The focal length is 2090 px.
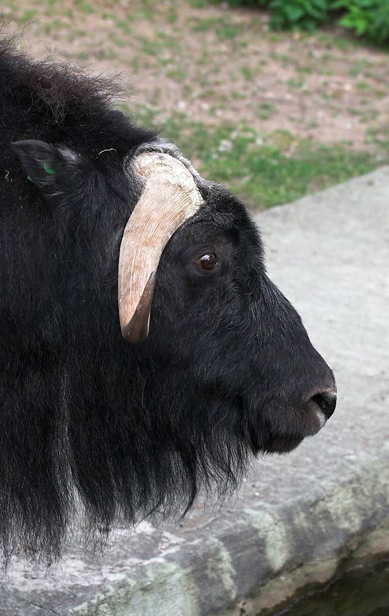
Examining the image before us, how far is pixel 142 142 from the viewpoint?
5.46 meters

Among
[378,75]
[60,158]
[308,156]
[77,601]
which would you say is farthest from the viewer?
[378,75]

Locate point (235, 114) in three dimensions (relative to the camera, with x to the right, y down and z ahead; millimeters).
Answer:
(314, -1482, 16098)

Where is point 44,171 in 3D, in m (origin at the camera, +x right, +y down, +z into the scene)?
(-0.36, -0.33, 5.02)

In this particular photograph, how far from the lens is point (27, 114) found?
5352 millimetres

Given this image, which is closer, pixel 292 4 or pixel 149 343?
pixel 149 343

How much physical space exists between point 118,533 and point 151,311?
1.61 metres

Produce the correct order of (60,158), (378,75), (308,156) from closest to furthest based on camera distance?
(60,158)
(308,156)
(378,75)

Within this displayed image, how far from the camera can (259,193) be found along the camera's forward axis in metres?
13.2

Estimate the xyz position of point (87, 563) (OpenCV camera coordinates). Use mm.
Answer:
(-332, 790, 6469)

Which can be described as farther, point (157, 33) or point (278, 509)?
point (157, 33)

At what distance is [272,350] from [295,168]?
8.81 metres

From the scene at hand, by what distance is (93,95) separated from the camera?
222 inches

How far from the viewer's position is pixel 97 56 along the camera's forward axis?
57.0 feet

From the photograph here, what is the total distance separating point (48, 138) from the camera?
5286mm

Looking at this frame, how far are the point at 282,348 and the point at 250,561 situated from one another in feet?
4.94

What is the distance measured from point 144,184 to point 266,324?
55cm

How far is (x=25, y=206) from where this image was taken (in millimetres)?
5184

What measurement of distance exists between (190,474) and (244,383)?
455mm

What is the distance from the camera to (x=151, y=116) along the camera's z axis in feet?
50.3

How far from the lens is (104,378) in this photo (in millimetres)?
5486

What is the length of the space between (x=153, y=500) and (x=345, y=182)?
7553mm

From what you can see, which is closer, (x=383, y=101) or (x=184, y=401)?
(x=184, y=401)
